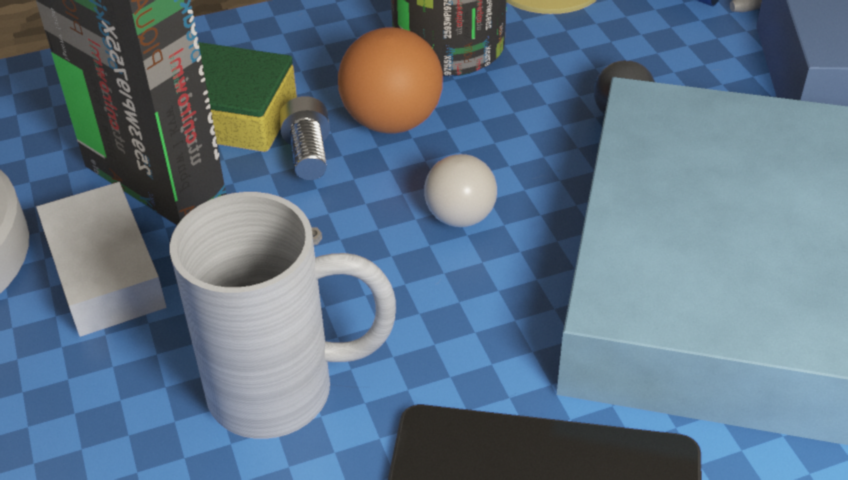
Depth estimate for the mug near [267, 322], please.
roughly 53.1 centimetres
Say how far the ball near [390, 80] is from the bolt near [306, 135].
roughly 6.2 centimetres
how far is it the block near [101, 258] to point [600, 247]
roughly 27.4 centimetres
